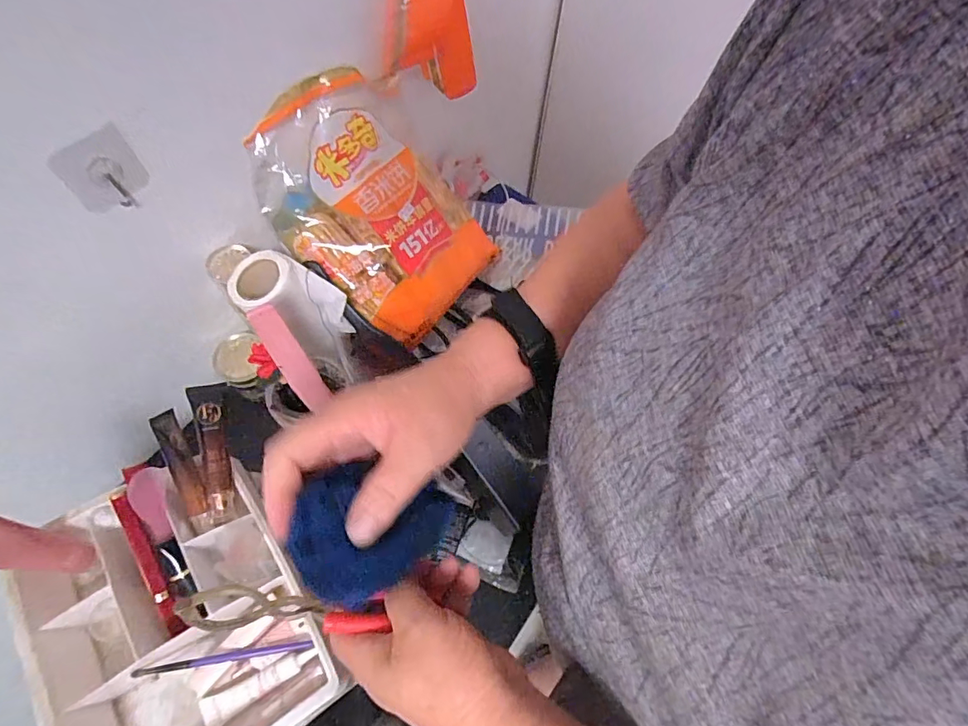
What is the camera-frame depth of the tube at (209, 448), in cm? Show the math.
Edge pixels: (202, 386), (225, 523)
Physical size across the view ≈ 12.3 cm
Apparent size = sqrt((225 - 202)^2 + (523 - 386)^2) = 139 px
Focal length ≈ 490 px
Depth = focal length * physical size / apparent size = 490 * 12.3 / 139 = 43.4 cm
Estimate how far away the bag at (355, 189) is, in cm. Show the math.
Edge pixels: (278, 98), (442, 316)
Physical size across the view ≈ 32.8 cm
Apparent size = sqrt((442 - 278)^2 + (316 - 98)^2) = 273 px
Depth = focal length * physical size / apparent size = 490 * 32.8 / 273 = 58.9 cm
